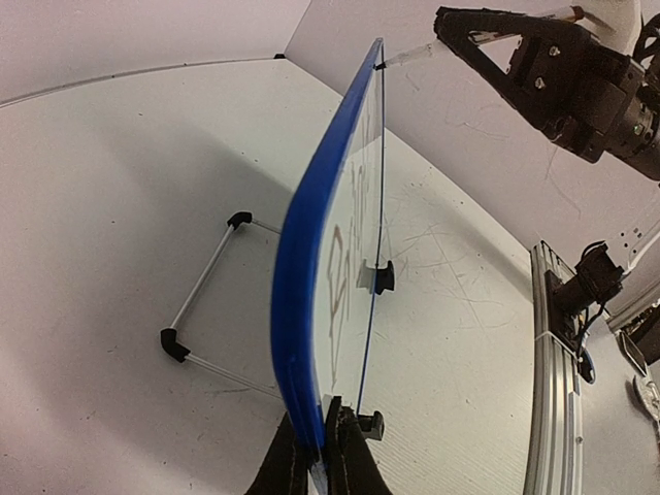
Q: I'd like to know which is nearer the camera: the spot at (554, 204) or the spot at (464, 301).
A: The closer one is the spot at (464, 301).
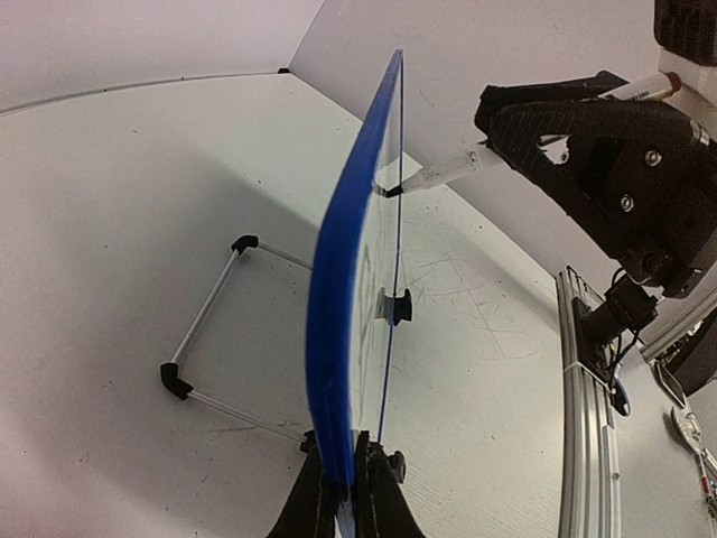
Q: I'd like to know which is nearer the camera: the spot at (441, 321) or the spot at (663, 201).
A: The closer one is the spot at (663, 201).
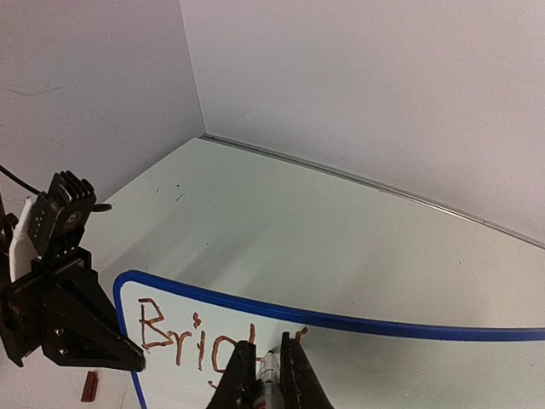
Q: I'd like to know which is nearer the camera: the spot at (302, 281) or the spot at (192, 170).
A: The closer one is the spot at (302, 281).
